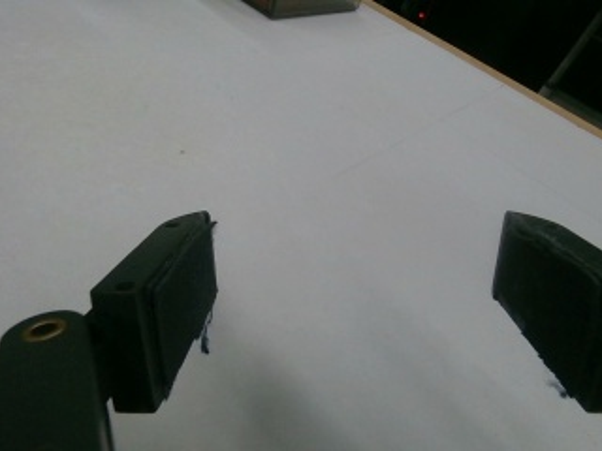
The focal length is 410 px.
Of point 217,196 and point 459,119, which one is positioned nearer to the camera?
point 217,196

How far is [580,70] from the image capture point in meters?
1.287

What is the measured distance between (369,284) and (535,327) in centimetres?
8.7

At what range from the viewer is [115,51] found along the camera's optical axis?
0.248m

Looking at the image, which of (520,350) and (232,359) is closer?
(232,359)

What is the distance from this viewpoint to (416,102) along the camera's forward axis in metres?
0.305

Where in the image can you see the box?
(301, 6)

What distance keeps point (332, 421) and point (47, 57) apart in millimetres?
233

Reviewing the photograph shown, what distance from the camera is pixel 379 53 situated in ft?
1.178

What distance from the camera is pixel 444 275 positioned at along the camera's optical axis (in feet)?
0.599

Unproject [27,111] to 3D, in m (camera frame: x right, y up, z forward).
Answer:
(-0.124, 0.052, 0.192)

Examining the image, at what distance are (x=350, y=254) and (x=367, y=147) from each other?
9.0cm

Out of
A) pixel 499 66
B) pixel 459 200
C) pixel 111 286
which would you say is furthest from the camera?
pixel 499 66

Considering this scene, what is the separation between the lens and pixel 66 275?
0.456 feet

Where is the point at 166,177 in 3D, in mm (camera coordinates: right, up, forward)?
(-59, 21, 183)

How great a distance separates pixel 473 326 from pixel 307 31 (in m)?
0.288

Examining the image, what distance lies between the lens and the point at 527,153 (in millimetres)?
295

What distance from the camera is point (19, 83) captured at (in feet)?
0.670
